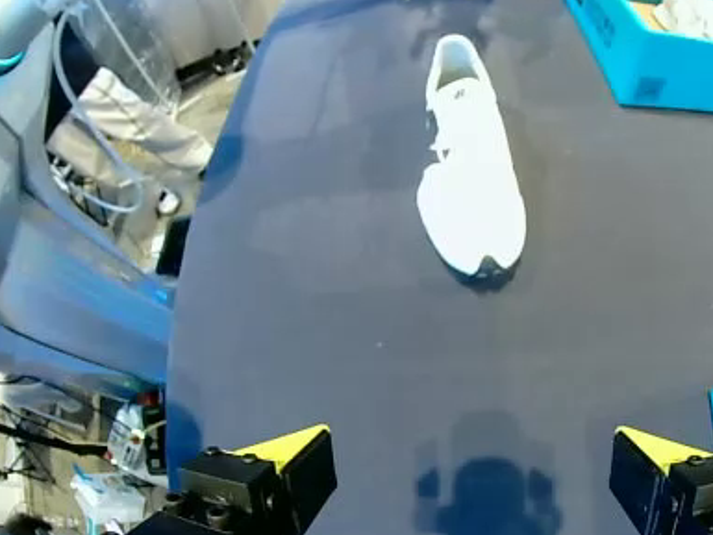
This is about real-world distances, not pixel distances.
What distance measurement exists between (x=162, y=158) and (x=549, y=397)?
179.3 cm

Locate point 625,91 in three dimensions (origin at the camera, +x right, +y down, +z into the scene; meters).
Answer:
(0.349, -0.259, 0.407)

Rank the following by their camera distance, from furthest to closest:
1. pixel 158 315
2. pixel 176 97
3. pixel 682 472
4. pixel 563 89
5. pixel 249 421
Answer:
pixel 176 97 → pixel 158 315 → pixel 563 89 → pixel 249 421 → pixel 682 472

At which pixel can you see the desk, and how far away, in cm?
[321,263], 45.9 cm

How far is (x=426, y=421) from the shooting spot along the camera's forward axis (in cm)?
35.1

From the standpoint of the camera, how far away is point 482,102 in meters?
0.364

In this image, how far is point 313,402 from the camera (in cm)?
39.5

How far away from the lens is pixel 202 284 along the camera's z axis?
1.669ft

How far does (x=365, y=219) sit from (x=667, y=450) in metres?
0.418

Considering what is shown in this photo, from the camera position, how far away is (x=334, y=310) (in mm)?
429

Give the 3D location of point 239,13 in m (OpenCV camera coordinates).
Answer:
(-0.830, -1.501, 1.946)

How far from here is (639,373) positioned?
29.7cm

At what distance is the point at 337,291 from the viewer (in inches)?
17.22

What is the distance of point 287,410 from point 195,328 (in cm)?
17.8

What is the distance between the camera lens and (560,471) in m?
0.289

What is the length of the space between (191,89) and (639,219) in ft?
8.933

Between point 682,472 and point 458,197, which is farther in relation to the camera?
point 458,197

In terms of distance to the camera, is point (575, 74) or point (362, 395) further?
point (575, 74)
